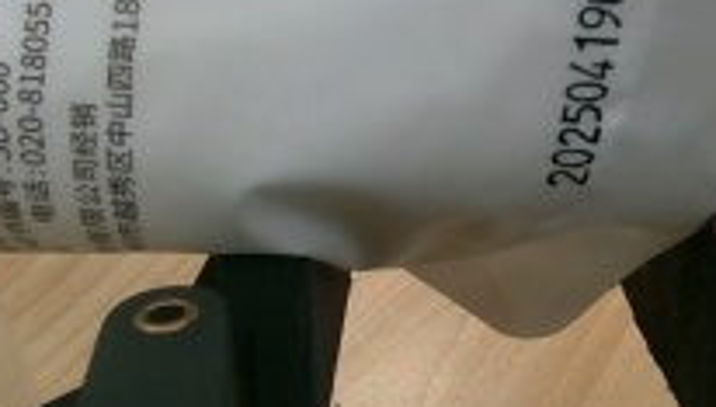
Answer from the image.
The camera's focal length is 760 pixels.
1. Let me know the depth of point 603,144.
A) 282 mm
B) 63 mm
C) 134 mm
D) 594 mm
B
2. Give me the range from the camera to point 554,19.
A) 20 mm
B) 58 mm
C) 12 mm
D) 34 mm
B
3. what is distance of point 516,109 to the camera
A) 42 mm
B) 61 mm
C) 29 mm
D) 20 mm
B
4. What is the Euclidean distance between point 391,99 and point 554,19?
15 mm
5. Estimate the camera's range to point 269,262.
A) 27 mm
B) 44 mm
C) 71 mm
C
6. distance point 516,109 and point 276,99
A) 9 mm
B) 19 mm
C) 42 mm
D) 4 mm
B
